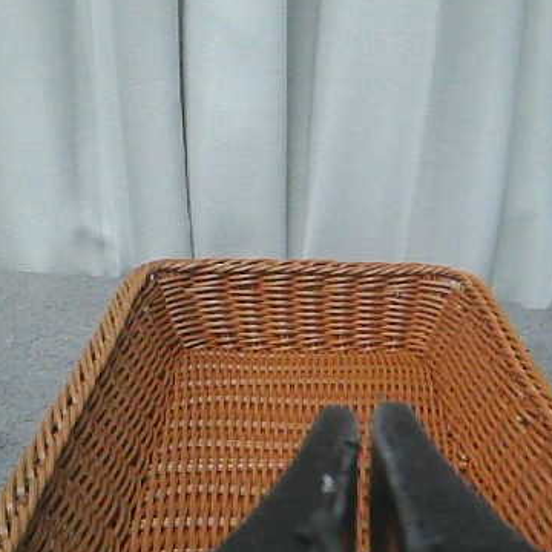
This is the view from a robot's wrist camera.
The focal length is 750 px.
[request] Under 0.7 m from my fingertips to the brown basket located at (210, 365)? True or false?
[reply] True.
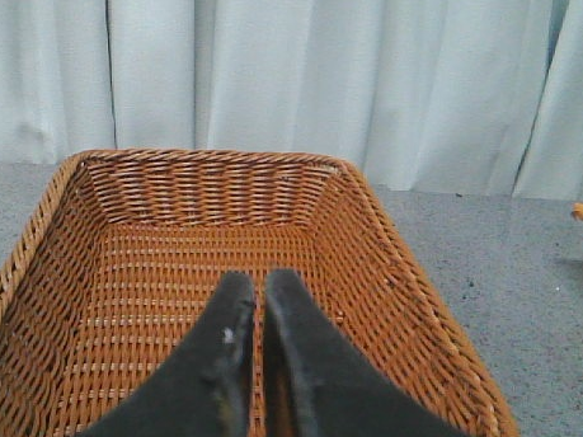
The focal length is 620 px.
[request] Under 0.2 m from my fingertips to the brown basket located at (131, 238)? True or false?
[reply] False.
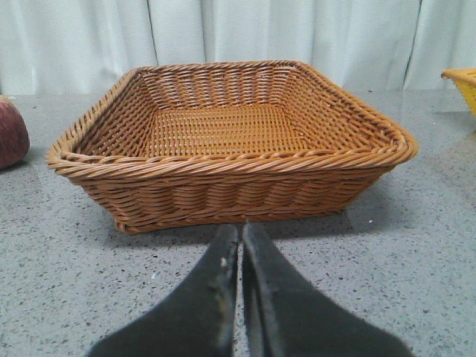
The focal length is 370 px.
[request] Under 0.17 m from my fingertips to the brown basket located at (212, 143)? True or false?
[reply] False.
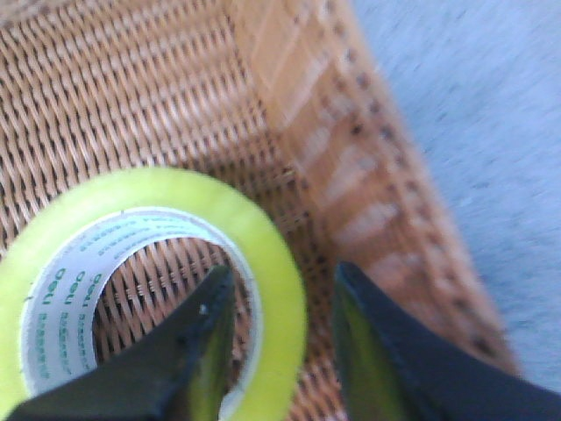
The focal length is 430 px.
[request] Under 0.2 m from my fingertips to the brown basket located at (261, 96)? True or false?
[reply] True.
